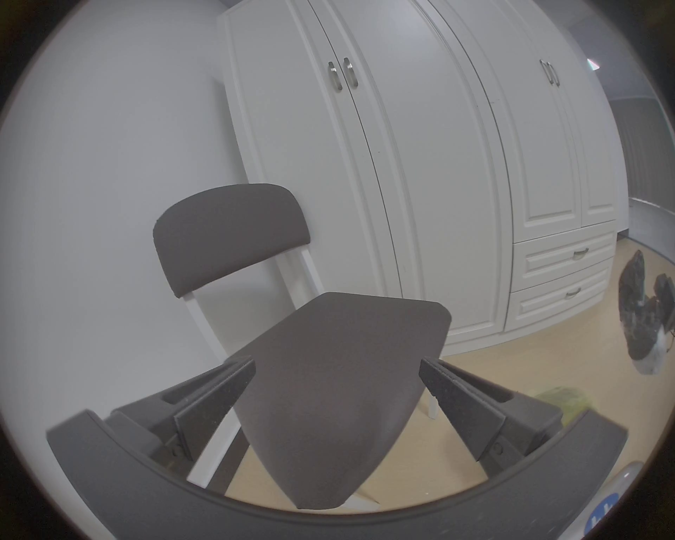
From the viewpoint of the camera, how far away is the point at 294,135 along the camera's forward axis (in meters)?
0.455

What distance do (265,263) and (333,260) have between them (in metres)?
0.435

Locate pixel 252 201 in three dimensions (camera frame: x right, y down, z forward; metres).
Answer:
(-0.212, -0.177, 0.418)

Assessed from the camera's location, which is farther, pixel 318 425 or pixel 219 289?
pixel 219 289

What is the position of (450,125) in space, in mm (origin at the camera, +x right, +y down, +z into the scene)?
(310, -399, 364)

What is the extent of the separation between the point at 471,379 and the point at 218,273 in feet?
1.431

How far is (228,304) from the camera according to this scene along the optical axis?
62.9cm

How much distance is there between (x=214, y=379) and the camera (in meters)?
0.061

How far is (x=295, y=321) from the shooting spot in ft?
1.434

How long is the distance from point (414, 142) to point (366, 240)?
12.29 inches

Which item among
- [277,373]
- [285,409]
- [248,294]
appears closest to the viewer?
[285,409]

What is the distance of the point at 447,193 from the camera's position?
0.440 meters

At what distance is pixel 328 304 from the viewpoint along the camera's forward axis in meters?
0.472

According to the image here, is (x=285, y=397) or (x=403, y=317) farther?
(x=403, y=317)

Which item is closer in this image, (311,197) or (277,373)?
(277,373)

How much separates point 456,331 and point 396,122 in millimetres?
720

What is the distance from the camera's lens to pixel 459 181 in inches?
16.50

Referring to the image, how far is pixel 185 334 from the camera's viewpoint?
43.6 cm

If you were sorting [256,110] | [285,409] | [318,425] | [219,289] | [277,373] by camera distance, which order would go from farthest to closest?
1. [219,289]
2. [256,110]
3. [277,373]
4. [285,409]
5. [318,425]

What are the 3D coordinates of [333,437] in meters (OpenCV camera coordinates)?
(-0.005, 0.186, 0.160)

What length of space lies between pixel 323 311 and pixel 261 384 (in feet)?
0.734

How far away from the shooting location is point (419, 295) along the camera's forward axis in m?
0.570

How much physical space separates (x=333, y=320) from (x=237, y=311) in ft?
1.546
